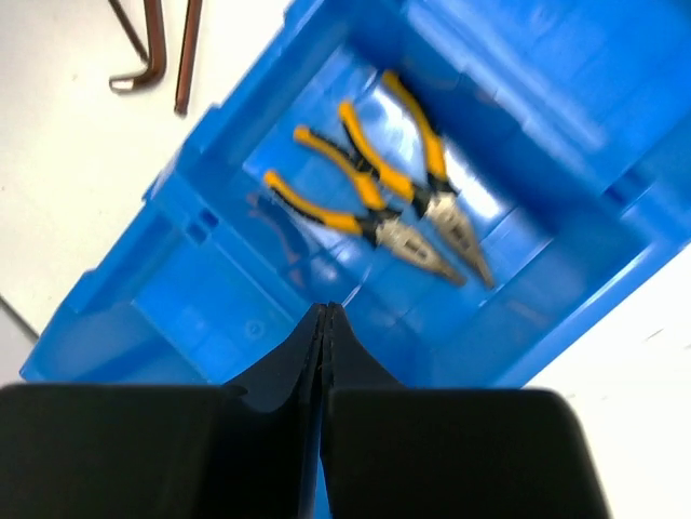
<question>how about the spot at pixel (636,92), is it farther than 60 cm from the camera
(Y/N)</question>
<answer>N</answer>
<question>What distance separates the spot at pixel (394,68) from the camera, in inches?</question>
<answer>11.0 in</answer>
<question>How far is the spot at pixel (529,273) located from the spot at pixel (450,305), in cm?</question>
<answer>5.9 cm</answer>
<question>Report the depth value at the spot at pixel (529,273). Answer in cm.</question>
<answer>28.5 cm</answer>
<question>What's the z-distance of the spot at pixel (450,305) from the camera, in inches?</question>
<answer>12.2 in</answer>
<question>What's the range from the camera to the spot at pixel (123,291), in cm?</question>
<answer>33.4 cm</answer>
